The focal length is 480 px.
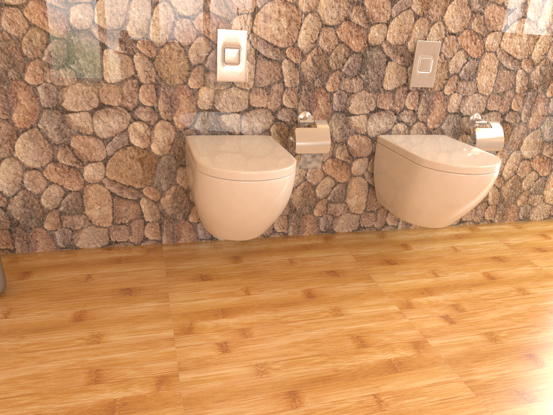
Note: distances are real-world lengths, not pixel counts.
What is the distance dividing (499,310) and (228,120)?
1.31 metres

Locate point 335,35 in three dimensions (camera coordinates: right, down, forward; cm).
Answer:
(25, -72, 200)

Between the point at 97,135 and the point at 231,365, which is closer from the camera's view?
the point at 231,365

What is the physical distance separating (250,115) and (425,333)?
1103mm

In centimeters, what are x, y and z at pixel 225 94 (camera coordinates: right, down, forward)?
(-21, -46, 197)

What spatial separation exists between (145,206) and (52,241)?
408mm

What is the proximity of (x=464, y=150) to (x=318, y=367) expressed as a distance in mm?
1155

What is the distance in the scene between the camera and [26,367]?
1.40 metres

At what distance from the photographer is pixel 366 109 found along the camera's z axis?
217 centimetres

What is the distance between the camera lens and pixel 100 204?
6.57 feet

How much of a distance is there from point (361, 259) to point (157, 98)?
112cm

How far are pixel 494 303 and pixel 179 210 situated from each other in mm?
1353

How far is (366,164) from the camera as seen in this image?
7.46ft

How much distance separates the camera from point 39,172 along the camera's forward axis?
189 cm

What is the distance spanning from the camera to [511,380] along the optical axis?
1475 mm

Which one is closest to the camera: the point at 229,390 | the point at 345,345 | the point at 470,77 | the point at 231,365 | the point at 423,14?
the point at 229,390

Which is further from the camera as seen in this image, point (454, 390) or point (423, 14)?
point (423, 14)

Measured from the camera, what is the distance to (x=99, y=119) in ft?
6.15

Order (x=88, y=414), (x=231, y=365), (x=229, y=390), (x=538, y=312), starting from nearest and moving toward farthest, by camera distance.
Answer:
(x=88, y=414) → (x=229, y=390) → (x=231, y=365) → (x=538, y=312)

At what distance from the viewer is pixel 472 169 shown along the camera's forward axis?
183 cm

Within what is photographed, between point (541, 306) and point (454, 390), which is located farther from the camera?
point (541, 306)

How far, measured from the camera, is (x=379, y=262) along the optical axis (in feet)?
7.03

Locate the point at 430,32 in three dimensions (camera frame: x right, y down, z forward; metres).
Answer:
(0.68, -0.77, 2.11)
